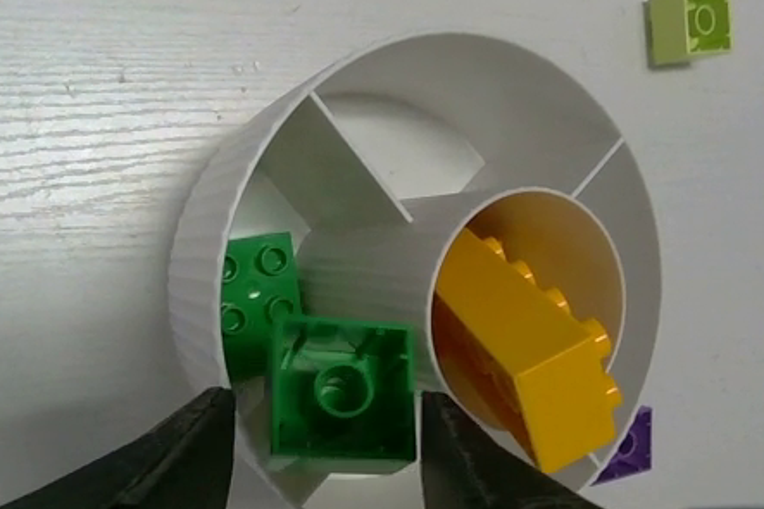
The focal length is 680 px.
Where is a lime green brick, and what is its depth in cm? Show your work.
Pixel: (690, 14)
Endpoints: (649, 26), (730, 21)
Size in pixels = √((730 - 649)² + (26 - 21)²) = 81 px
Physical size ≈ 3.9 cm
Depth = focal length · physical size / size in pixels = 680 · 3.9 / 81 = 32.7 cm
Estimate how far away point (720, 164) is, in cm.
36.2
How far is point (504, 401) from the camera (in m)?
0.148
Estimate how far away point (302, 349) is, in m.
0.150
